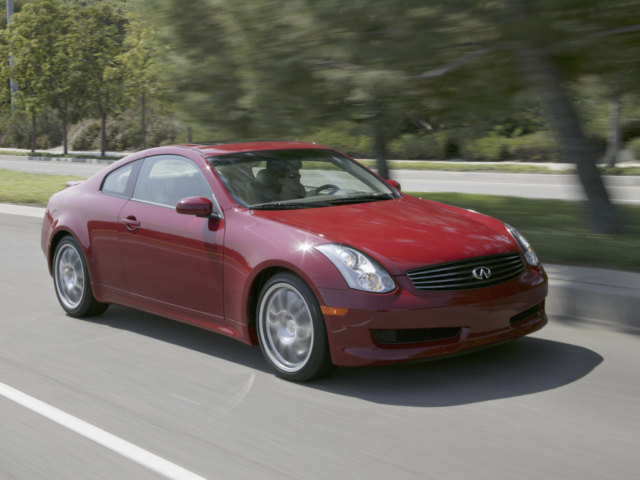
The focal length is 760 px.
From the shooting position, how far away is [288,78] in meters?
10.3

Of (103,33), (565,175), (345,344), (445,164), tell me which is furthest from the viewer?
(103,33)

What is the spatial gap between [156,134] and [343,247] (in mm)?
41413

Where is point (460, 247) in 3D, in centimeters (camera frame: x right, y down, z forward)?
(85, 4, 459)

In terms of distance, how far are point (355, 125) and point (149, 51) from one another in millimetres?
4297

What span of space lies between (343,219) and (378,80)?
4.41 m

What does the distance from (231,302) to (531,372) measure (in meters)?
1.96

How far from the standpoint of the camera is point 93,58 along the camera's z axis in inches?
1553

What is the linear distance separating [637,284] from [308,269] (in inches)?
118

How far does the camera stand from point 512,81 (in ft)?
34.0

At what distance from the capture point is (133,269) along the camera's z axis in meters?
5.81

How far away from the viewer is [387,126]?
14003mm

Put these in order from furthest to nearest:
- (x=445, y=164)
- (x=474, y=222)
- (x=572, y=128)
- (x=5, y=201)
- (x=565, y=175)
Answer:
1. (x=445, y=164)
2. (x=565, y=175)
3. (x=5, y=201)
4. (x=572, y=128)
5. (x=474, y=222)

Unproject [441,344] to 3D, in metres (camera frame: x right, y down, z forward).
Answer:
(0.70, 0.60, 4.39)

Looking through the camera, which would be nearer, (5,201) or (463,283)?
(463,283)

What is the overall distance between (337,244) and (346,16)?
5.21 m

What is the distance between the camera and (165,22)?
11567 millimetres

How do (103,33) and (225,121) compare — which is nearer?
(225,121)

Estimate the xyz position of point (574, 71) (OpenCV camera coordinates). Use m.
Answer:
(3.30, -2.19, 9.88)

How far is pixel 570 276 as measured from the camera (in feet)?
20.8

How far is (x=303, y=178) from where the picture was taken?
5698 millimetres

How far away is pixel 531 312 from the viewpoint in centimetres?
492
